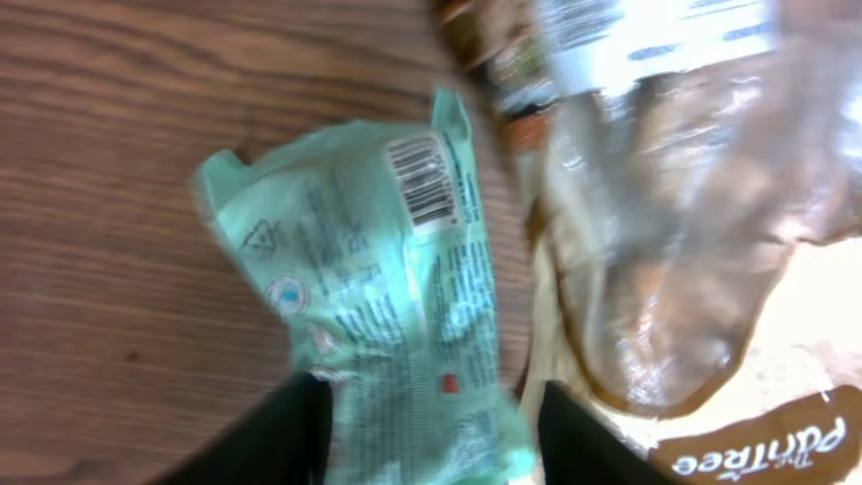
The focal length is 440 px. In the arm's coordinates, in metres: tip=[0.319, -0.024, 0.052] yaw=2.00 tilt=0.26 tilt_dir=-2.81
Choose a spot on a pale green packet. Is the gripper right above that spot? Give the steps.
Pale green packet: pixel (348, 220)
Going straight down, the gripper lands at: (426, 336)
Offset right in the image ≈ -0.022 m
Offset up in the image ≈ 0.034 m
Image right, in the arm's axes = (cos(yaw), sin(yaw)) = (cos(2.00), sin(2.00)) = (-0.416, 0.909)
Image up, in the arm's axes = (-sin(yaw), cos(yaw)) = (-0.909, -0.416)
Move = offset right · image right + offset up · image up = -0.022 · (-0.416, 0.909) + 0.034 · (-0.909, -0.416) = (-0.022, -0.034) m
Goal = tip + move = (0.319, -0.024) + (-0.022, -0.034) = (0.297, -0.058) m
Length of the move = √((-0.022)² + (-0.034)²) = 0.040 m
Lined up (within 0.02 m)? 0.040 ≥ 0.02, so no
